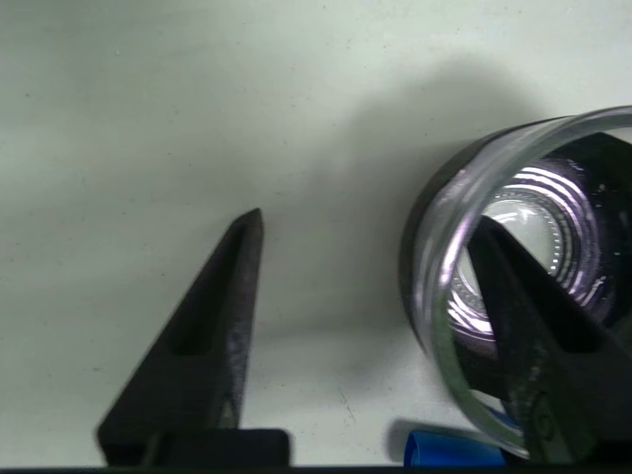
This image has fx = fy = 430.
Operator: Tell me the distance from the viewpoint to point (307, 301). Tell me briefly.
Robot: The distance from the camera to point (307, 301) is 133 mm.
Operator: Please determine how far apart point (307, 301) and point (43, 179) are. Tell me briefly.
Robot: The direct distance between point (307, 301) and point (43, 179) works out to 85 mm.
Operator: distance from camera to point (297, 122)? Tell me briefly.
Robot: The range from the camera to point (297, 122) is 123 mm.
